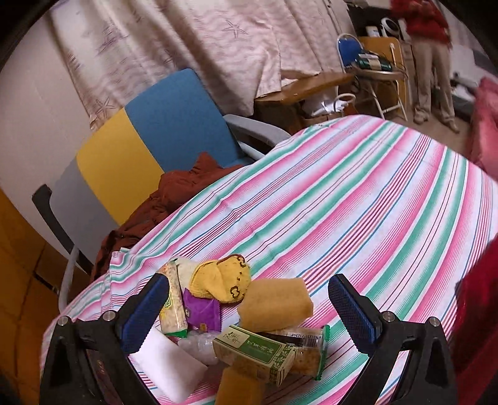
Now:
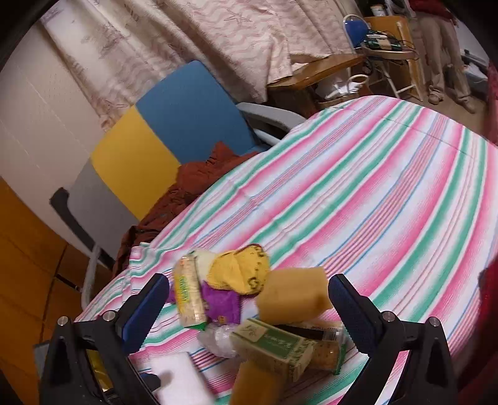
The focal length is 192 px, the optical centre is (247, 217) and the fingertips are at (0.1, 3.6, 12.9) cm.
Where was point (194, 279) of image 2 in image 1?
[176, 286]
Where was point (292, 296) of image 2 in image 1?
[273, 304]
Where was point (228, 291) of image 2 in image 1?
[209, 299]
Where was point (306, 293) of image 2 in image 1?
[286, 302]
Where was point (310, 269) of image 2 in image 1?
[290, 280]
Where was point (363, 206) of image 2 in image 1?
[343, 221]
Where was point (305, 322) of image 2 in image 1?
[286, 330]
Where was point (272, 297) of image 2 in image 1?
[254, 305]
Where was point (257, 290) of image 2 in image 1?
[238, 299]
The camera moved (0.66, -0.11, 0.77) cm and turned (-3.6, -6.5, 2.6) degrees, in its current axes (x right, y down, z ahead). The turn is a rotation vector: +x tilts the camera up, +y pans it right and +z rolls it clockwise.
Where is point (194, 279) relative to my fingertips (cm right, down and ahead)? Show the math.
In image 1: (176, 286)
Lens distortion: too large to triangulate
Depth ≈ 23.4 cm
Right of the camera ≈ -6.9 cm
Down from the camera ≈ 8.0 cm
Offset = (right, down, depth) − fingertips = (-6.9, 8.0, 23.4) − (0.1, 3.6, 12.9) = (-7.0, 4.4, 10.5) cm
If I closed now, would that point be between the fingertips? no
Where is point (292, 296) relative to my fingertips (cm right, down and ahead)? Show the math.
In image 1: (273, 304)
Lens distortion: small
Without the rotation = (273, 304) rotated by (3.6, 6.5, -2.6) degrees = (298, 290)
Disparity in x = 298 − 292 = 6 px, too small to triangulate
Depth ≈ 15.5 cm
Right of the camera ≈ 3.9 cm
Down from the camera ≈ 6.8 cm
Offset = (right, down, depth) − fingertips = (3.9, 6.8, 15.5) − (0.1, 3.6, 12.9) = (3.8, 3.2, 2.6) cm
If I closed now, would that point be between the fingertips? no
